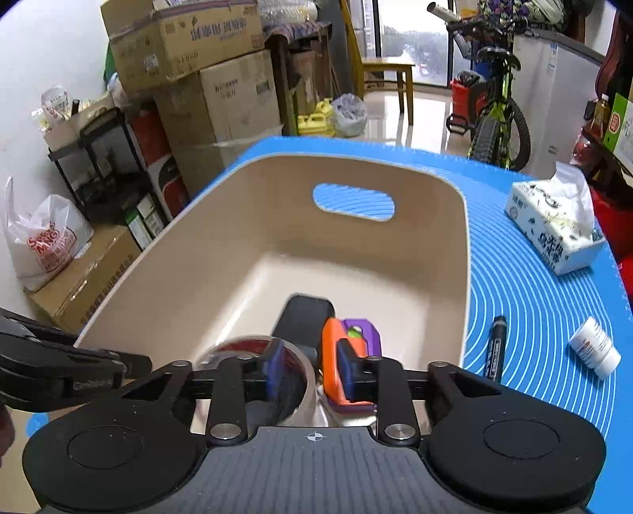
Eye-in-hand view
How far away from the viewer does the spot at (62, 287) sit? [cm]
68.9 cm
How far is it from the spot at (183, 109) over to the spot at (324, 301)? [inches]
34.1 in
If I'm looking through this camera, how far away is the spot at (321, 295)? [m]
0.294 m
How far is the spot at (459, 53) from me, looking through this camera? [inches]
78.0 in
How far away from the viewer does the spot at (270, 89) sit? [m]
0.967 m
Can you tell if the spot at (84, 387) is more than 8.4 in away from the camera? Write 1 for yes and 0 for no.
0
